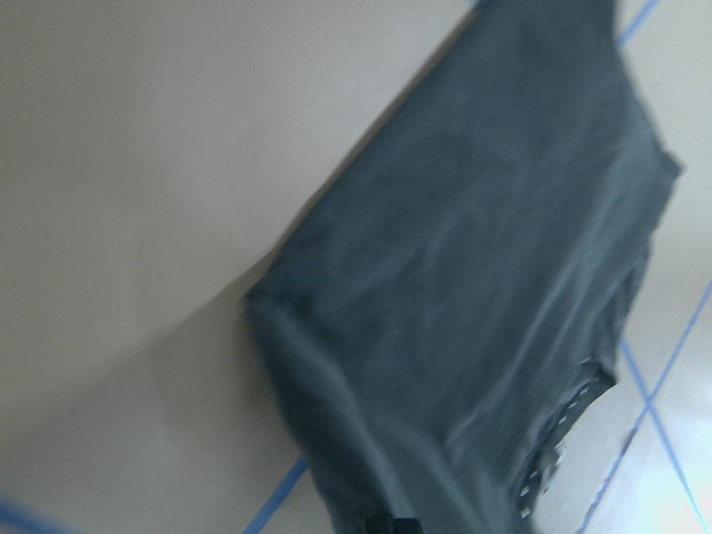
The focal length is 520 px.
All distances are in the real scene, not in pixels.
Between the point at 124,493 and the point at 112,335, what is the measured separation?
80mm

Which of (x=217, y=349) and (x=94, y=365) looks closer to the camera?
(x=94, y=365)

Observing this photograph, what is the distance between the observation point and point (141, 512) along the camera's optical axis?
0.260 meters

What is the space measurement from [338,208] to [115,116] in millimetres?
126

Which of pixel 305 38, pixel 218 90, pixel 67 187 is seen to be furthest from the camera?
pixel 305 38

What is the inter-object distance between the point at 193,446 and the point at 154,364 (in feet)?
0.167

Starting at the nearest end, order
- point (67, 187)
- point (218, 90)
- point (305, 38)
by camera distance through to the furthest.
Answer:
point (67, 187)
point (218, 90)
point (305, 38)

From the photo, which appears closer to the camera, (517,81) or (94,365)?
(94,365)

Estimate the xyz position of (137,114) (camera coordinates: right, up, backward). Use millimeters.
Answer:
(-101, 72, -238)

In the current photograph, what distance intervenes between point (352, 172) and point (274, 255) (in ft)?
0.227

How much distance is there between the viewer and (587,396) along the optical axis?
0.513 m

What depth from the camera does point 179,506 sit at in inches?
10.68

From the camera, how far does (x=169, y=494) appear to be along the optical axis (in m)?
0.268

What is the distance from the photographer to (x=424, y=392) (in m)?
0.364

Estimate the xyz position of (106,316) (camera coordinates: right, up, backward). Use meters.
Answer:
(-0.117, -0.022, -0.242)

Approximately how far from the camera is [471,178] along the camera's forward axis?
1.191 feet

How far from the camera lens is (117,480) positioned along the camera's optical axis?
25.2cm

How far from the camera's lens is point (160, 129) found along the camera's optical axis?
24.5 cm

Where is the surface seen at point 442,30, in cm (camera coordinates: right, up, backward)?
(5.7, 15.9, -34.4)

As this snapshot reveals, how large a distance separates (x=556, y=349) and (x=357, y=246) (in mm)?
253

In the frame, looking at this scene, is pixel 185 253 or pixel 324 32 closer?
pixel 185 253

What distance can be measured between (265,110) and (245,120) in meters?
0.013

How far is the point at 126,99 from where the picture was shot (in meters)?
0.235
